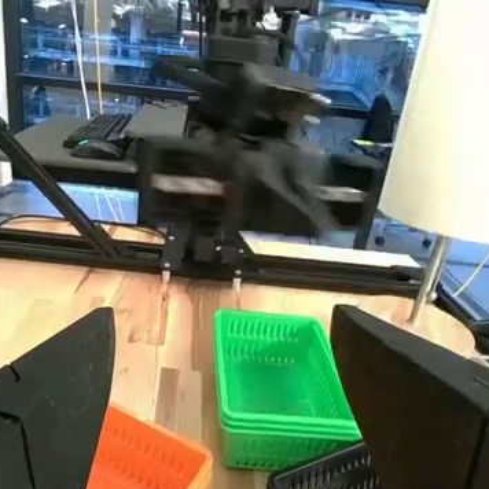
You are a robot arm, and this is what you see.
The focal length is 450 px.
[request] Of the two sideways gaps around the black basket at (334,474), is the gap to the left border the smaller one?
[reply] No
[request] If the goal is to get the black basket at (334,474) farther from the photo's vertical midline, should I tap its left or right side?
[reply] Left
